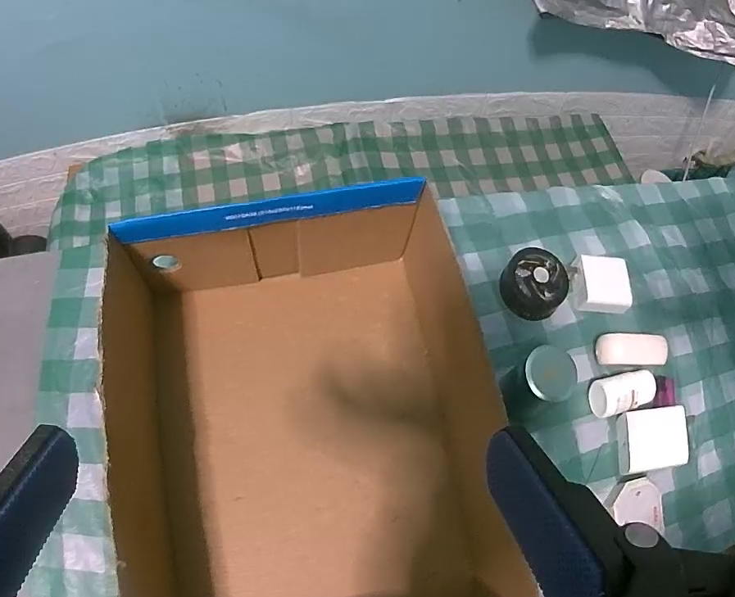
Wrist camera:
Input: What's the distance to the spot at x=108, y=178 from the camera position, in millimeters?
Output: 830 millimeters
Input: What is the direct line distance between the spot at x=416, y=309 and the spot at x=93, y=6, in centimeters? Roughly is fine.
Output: 64 centimeters
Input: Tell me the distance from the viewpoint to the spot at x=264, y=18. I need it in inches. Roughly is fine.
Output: 27 inches
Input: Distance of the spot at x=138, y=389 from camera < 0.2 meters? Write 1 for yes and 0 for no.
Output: 0
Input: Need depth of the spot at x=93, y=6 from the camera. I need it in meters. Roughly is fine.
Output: 0.57 meters
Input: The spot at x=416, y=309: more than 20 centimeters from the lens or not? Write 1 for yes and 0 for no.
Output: 1
